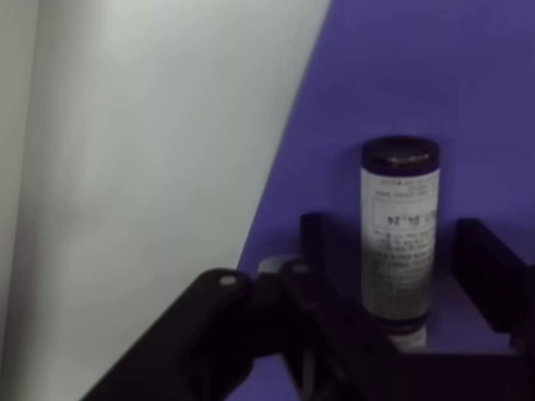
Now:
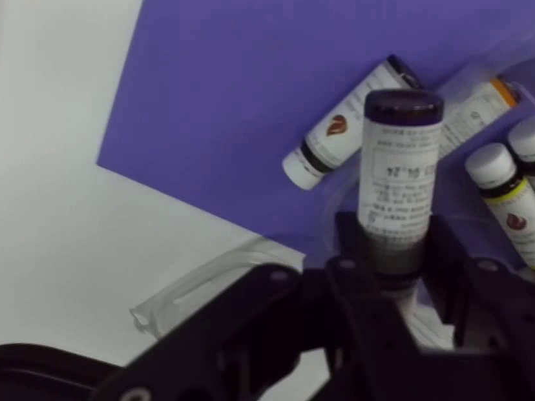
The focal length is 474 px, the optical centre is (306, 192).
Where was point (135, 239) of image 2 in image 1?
out of view
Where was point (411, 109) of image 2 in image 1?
moved
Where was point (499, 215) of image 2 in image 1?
out of view
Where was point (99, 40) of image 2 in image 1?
hidden
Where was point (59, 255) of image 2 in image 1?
out of view
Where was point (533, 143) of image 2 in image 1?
out of view
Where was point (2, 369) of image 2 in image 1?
out of view
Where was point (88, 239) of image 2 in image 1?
out of view
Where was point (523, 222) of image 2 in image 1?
out of view
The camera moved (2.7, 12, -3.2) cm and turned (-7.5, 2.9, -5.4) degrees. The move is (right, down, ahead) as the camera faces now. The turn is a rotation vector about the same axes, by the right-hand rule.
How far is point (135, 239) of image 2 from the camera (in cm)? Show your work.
Match in image 1: out of view, so can't triangulate
Depth ~ 30.0 cm
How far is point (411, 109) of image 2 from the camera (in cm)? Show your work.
Match in image 1: it moved, so can't triangulate
Depth ~ 12.9 cm
